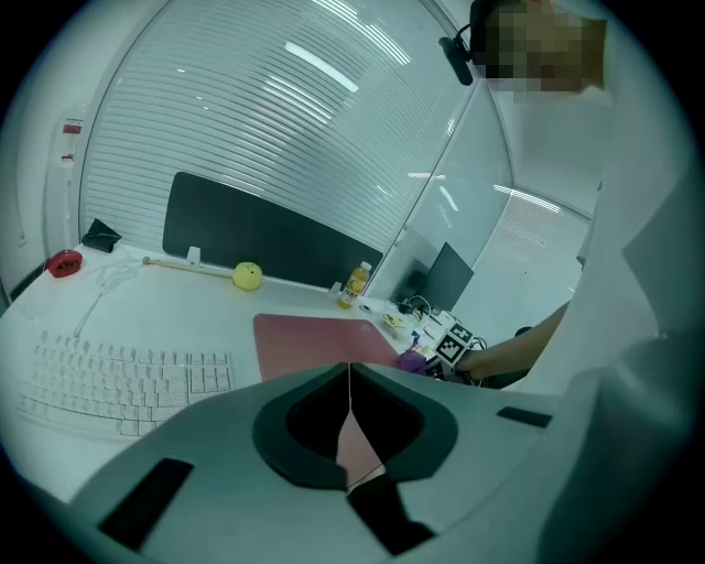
At what distance from the camera does the surface at <339, 170> appear? A rough figure will do. Use a full sentence.
Answer: The distance between the camera and the surface at <339, 170> comes out to 48 cm.
Point to the yellow ball.
Answer: <246, 277>
